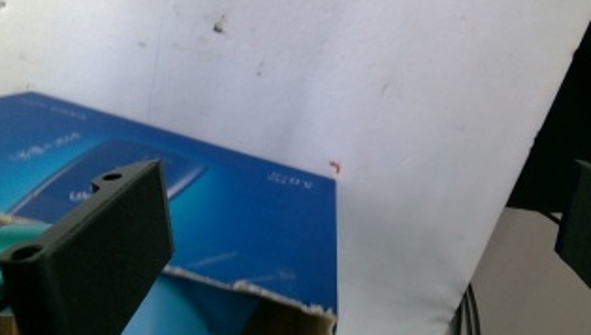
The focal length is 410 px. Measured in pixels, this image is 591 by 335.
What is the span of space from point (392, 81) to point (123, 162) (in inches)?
7.62

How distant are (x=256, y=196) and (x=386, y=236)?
13.7cm

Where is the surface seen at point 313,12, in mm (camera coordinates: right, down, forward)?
(13, -112, 293)

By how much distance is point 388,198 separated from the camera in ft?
1.095

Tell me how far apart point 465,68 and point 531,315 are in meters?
1.080

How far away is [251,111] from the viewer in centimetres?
32.0

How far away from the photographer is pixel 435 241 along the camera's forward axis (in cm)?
34.4

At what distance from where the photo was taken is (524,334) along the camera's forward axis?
3.673 feet

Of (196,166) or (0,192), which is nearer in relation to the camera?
(0,192)

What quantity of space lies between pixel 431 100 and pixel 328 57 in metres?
0.086

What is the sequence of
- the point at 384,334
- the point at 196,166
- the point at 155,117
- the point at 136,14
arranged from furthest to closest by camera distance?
the point at 384,334, the point at 155,117, the point at 136,14, the point at 196,166

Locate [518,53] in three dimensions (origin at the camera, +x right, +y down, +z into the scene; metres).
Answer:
(0.165, -0.085, 0.289)

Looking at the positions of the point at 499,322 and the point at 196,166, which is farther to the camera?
the point at 499,322

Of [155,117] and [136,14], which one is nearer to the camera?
[136,14]

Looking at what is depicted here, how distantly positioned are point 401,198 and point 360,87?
3.87 inches

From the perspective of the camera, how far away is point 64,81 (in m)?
0.324

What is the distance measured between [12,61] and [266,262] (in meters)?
0.265

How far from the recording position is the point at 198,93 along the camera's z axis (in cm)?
31.8

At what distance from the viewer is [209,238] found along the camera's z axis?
0.678ft

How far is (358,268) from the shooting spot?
357 millimetres

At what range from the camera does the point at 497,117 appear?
0.306 meters

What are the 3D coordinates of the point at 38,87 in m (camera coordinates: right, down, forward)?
(-0.196, -0.061, 0.327)

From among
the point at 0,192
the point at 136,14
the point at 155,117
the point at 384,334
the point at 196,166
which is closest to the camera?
the point at 0,192
